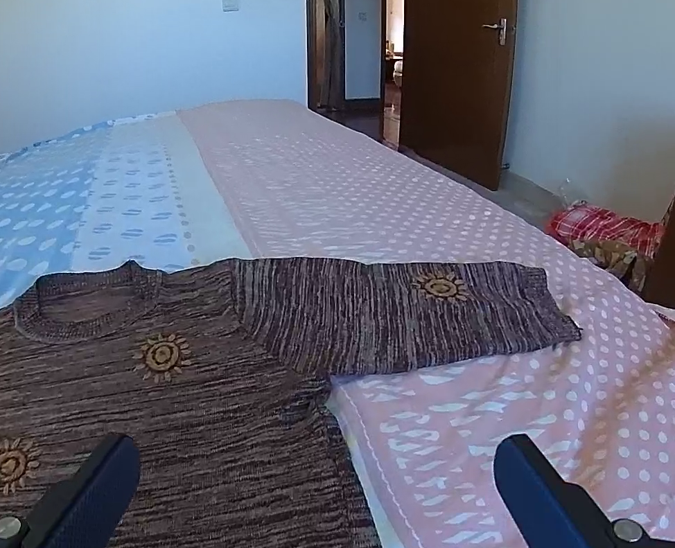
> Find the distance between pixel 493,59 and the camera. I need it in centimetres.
207.0 cm from the camera.
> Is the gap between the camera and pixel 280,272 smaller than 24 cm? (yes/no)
No
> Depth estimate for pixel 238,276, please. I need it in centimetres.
The depth is 41.7 cm.
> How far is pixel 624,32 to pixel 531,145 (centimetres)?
Somewhere around 89.1 cm.
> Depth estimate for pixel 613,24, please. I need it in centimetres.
Looks like 139.9 cm.
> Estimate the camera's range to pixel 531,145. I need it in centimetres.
Somewhere near 214.0 cm.
